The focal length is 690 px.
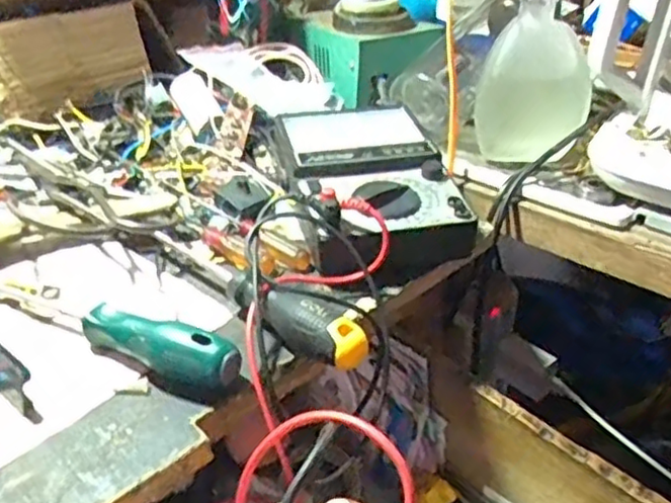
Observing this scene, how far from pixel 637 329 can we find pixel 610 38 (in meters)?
0.389

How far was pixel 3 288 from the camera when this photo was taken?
43.2cm

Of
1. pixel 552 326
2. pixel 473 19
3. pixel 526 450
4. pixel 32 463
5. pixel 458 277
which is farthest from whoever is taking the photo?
pixel 552 326

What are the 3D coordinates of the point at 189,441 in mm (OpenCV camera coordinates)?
(-70, 92, 338)

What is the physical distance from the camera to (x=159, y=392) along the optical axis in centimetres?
36.4

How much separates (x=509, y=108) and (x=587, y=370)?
1.289 feet

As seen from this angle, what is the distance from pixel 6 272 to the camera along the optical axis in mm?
449

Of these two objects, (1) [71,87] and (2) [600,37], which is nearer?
(2) [600,37]

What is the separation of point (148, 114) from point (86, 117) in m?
0.050

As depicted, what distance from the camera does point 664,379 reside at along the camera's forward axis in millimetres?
785

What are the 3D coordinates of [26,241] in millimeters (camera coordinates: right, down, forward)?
(-203, -7, 464)

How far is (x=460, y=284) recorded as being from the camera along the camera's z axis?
1.891ft

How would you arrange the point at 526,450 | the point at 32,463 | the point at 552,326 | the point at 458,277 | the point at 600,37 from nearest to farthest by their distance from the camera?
the point at 32,463 → the point at 526,450 → the point at 600,37 → the point at 458,277 → the point at 552,326

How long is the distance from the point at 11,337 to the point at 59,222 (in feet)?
0.358

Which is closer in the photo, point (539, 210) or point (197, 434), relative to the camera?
point (197, 434)

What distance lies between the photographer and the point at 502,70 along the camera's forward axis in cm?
52.9

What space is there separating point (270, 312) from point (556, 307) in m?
0.524

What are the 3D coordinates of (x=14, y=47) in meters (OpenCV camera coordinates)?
(-0.257, -0.164, 0.566)

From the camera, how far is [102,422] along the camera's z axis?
349 mm

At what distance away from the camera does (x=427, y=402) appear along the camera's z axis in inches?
20.05

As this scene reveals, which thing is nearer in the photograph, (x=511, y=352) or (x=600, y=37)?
(x=600, y=37)

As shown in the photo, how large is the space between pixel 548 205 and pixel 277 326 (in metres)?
0.242

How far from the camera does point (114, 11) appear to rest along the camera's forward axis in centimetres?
60.7
